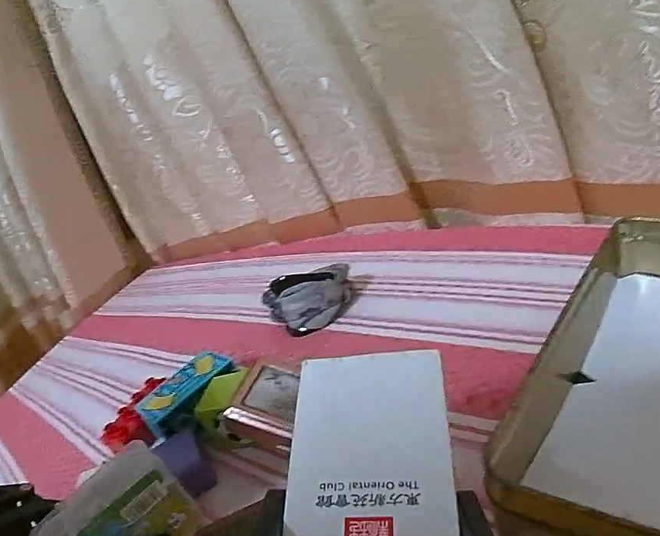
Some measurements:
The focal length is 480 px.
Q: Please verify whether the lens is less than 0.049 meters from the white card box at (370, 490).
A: no
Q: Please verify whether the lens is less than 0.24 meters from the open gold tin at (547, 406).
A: yes
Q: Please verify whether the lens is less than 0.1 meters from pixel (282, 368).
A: no
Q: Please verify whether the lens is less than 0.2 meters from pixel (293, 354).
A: no
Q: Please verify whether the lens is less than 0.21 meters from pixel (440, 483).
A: yes
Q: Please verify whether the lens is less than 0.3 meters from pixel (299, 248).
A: no
